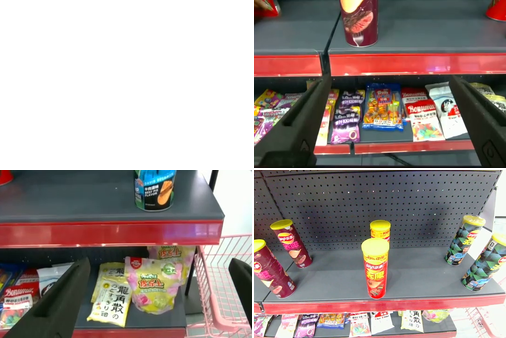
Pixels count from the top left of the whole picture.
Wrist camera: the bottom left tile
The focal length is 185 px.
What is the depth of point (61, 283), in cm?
9.5
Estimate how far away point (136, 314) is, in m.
0.644
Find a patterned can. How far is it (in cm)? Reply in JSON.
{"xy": [155, 189], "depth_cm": 27.7}
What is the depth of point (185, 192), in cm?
34.8
